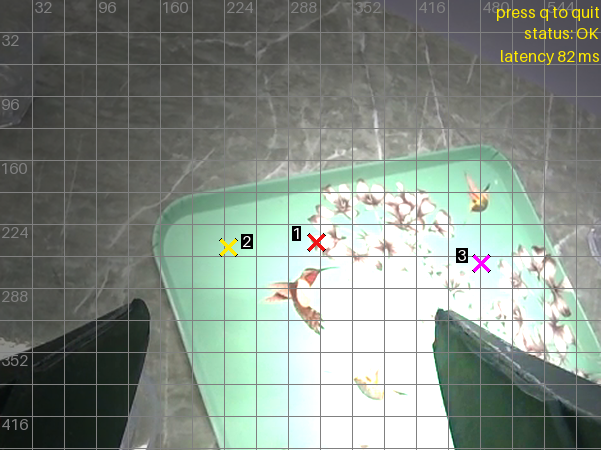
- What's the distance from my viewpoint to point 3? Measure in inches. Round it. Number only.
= 21
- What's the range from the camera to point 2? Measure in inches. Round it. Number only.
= 17
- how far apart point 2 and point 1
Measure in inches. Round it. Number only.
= 3
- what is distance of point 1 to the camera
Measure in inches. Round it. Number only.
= 18
